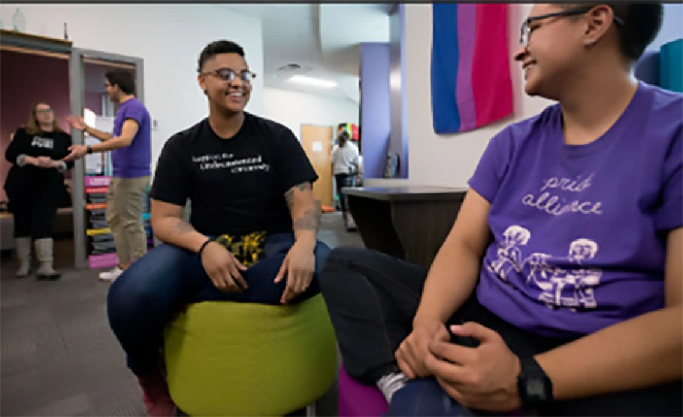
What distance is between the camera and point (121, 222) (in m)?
2.69

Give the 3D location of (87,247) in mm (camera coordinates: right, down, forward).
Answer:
(-2175, 333, 3305)

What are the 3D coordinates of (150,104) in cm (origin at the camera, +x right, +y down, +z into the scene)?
(-198, -108, 400)

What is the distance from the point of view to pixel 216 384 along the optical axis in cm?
103

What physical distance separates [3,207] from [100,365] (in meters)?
3.81

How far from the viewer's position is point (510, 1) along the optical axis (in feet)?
4.33

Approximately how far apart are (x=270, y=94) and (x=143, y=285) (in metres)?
7.74

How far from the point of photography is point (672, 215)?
54 cm

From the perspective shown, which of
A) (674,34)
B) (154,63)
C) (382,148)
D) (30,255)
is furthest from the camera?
(382,148)

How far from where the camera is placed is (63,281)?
9.20 feet

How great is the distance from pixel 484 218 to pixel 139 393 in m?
1.27

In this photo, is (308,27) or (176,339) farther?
(308,27)

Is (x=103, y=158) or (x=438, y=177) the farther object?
(x=103, y=158)

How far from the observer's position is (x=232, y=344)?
102 cm

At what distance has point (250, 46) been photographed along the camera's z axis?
4727 millimetres

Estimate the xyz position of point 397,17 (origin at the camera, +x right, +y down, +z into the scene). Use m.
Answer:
(0.56, -1.90, 3.85)

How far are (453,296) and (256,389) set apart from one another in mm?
619

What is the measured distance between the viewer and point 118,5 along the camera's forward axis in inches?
137

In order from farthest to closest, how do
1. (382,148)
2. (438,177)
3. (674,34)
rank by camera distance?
(382,148) → (438,177) → (674,34)

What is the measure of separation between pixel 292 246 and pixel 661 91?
3.03 feet

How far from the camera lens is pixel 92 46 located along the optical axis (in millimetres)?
3561

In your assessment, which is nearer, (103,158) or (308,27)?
(103,158)

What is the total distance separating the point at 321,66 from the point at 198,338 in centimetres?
643
